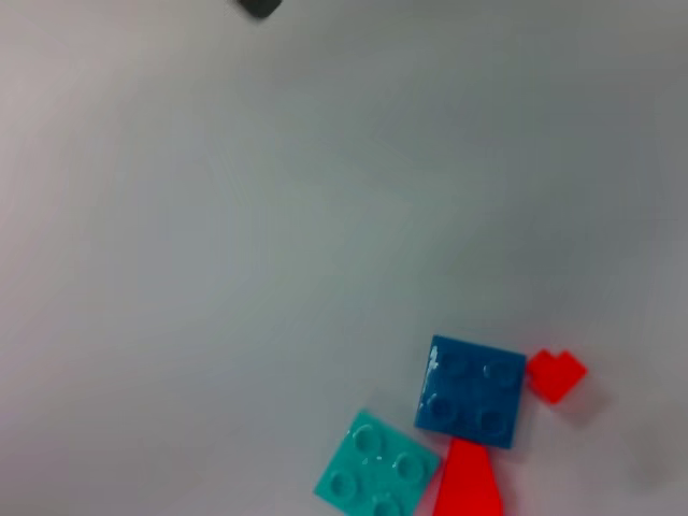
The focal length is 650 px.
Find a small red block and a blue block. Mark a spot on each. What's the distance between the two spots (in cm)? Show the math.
Small red block: pixel (556, 372), depth ≈ 21.0 cm
Blue block: pixel (473, 392), depth ≈ 20.9 cm
Offset in the image plane ≈ 2.7 cm
Depth offset = 21.0 - 20.9 = 0.1 cm
Total distance = √(offset in the image plane² + depth offset²) = √(2.7² + 0.1²) = 2.7 cm
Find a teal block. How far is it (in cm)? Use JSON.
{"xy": [376, 469], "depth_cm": 20.9}
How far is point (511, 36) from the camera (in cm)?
25.0
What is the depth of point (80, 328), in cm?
23.9
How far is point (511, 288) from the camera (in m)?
0.228
